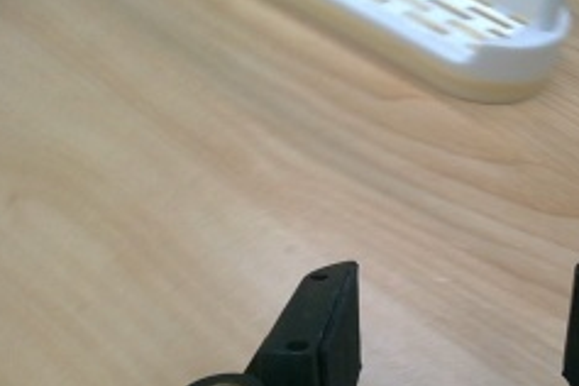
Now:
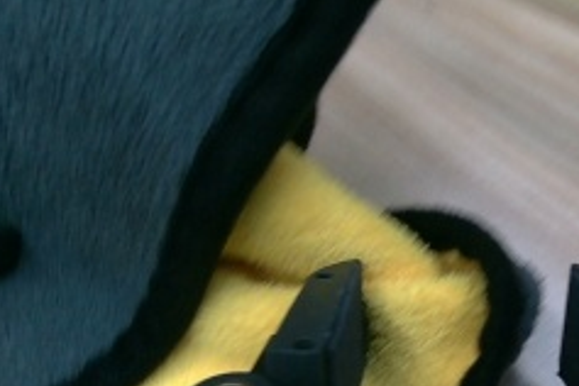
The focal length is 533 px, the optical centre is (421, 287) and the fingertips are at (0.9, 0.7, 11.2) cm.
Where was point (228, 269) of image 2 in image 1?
out of view
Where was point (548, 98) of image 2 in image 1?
[232, 53]
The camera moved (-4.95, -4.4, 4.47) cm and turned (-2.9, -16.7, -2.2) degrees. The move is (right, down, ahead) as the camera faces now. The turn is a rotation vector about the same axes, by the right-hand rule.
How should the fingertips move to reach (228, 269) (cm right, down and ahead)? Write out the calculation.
Same point in image 1: out of view, so can't triangulate
Estimated depth ≈ 13.0 cm
Right of the camera = (x - centre x) × depth / focal length = (228 - 421) × 13.0 / 533 = -4.7 cm
Down from the camera = (y - centre y) × depth / focal length = (269 - 287) × 13.0 / 533 = -0.4 cm
From the fingertips = (right, down, depth) - fingertips = (-4.7, -0.4, 13.0) - (0.9, 0.7, 11.2) = (-5.6, -1.1, 1.8) cm
Between the fingers? no
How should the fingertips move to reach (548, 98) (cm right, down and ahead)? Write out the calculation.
Same point in image 1: (232, 53)
Lens distortion: small
Corrected for the turn = (232, 53) rotated by (2.9, 16.7, 2.2) degrees = (401, 30)
Parallax in x = 401 - 548 = -147 px
Pixels from centre = 401 - 421 = -20 px
Depth = (focal length × move right - pixels from centre × move ahead) / parallax = (533 × (-4.95) - (-20) × 4.47) / (-147) = (-2638.35 - (-89.4)) / (-147) = -2548.95 / (-147) = 17.3 cm
Right of the camera = (x - centre x) × depth / focal length = (548 - 421) × 17.3 / 533 = 4.1 cm
Down from the camera = (y - centre y) × depth / focal length = (98 - 287) × 17.3 / 533 = -6.1 cm
From the fingertips = (right, down, depth) - fingertips = (4.1, -6.1, 17.3) - (0.9, 0.7, 11.2) = (3.2, -6.8, 6.1) cm
Between the fingers? no
